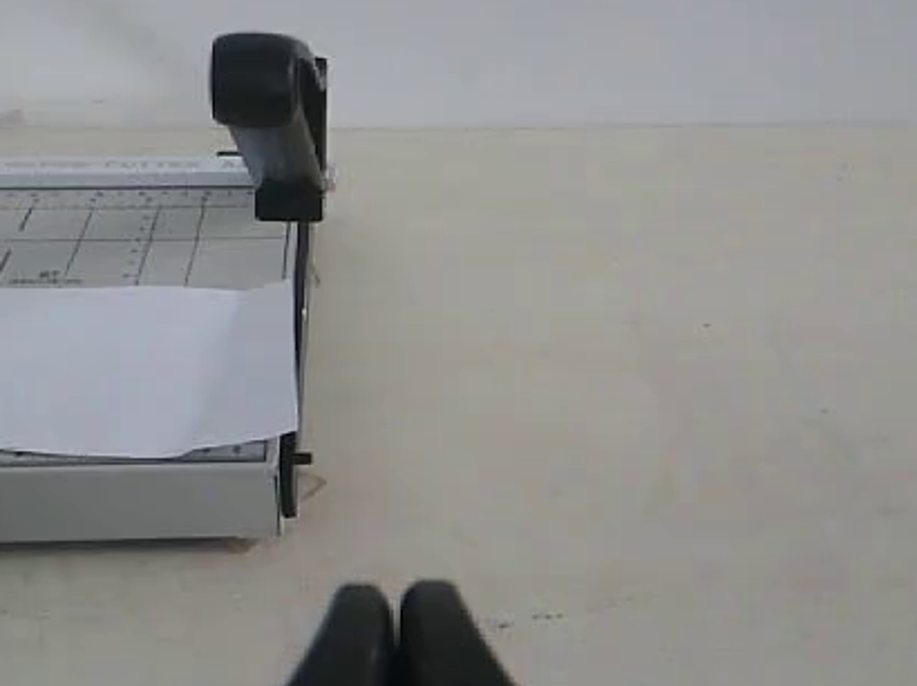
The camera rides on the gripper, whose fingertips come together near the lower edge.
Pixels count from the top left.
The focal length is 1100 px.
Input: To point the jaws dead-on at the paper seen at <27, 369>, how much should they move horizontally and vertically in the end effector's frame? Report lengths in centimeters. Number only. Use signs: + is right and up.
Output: (-13, -7)
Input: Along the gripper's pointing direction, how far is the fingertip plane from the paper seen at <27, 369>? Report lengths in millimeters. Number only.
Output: 276
